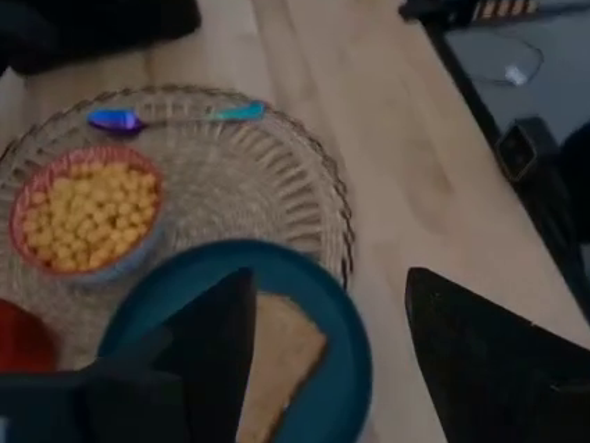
**Measure how far the plate at pixel x=328, y=324 is from the gripper's fingertips.
Options: 9.8 inches | 21.8 inches | 14.6 inches**
9.8 inches

